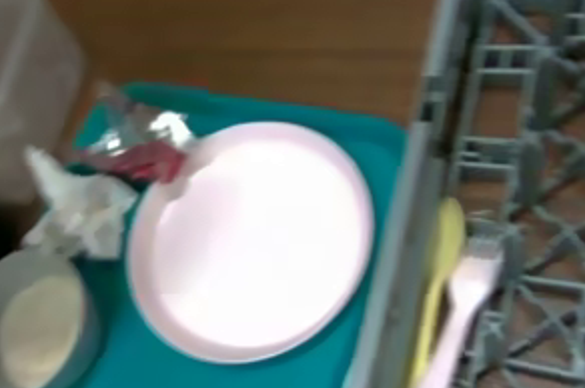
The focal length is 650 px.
Between the white fork at (x=473, y=281) and the white dish at (x=251, y=241), the lens is nearest to the white fork.
The width across the white dish at (x=251, y=241) works out to 0.19 metres.
